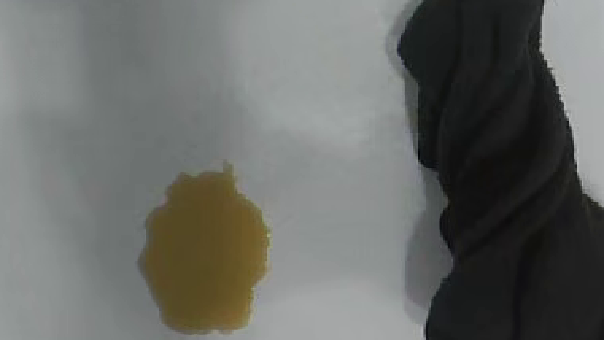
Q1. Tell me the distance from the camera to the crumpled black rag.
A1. 23.5 cm

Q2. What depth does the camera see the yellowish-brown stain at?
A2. 29.2 cm

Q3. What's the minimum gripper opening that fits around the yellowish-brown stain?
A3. 4.8 cm

